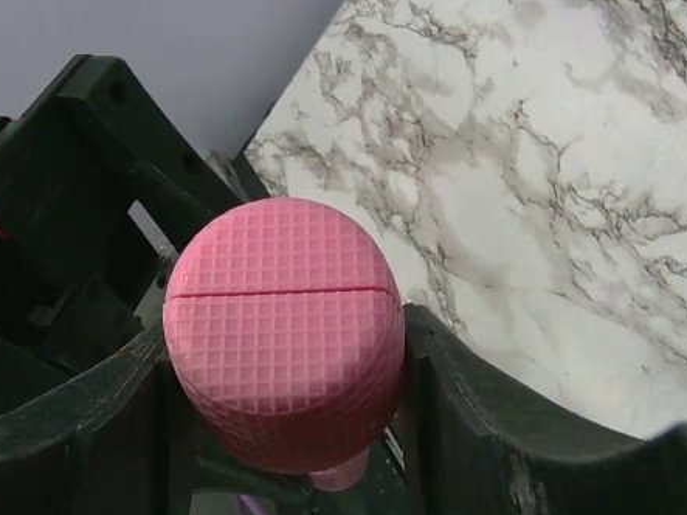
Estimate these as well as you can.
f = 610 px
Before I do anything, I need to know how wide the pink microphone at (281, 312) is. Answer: 40 mm
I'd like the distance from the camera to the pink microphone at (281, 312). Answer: 91 mm
